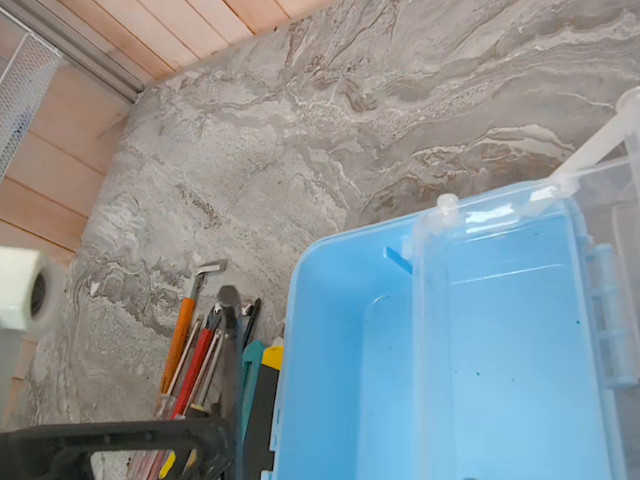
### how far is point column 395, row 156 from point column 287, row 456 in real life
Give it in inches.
8.6 inches

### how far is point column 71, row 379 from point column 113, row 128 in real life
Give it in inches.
15.8 inches

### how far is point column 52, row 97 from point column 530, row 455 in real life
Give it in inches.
30.5 inches

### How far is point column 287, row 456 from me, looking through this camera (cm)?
25.2 centimetres

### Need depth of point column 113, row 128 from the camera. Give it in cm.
79.2 centimetres

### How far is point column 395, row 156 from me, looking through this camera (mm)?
377 millimetres

